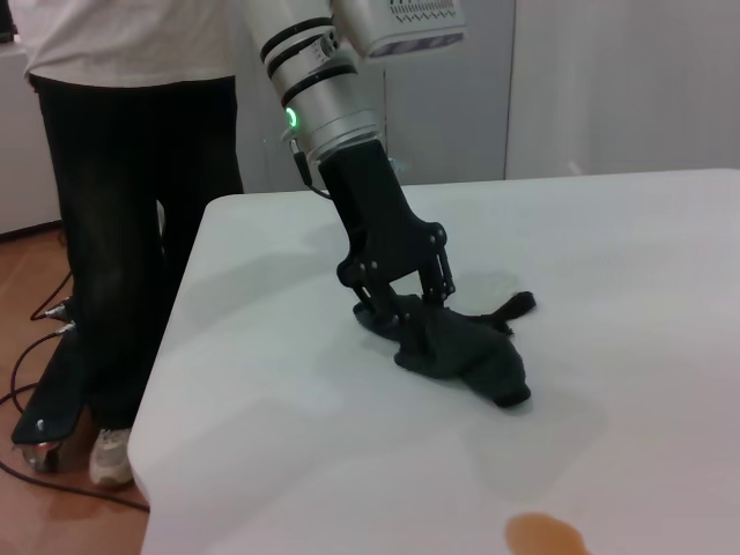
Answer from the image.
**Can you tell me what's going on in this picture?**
A robot arm with a black gripper is reaching down to a dark, soft fabric-like item on a white table while a person stands nearby.

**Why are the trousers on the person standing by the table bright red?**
They aren't red; they're black.

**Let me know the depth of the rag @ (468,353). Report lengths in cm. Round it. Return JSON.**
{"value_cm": 44}

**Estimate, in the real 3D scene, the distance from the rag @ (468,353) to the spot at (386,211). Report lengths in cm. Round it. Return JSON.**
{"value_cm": 10}

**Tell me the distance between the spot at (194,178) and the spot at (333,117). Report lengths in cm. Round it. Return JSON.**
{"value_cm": 109}

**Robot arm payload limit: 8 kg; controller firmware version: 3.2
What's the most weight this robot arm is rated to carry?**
8 kg

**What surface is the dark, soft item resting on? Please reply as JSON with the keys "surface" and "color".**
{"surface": "table", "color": "white"}

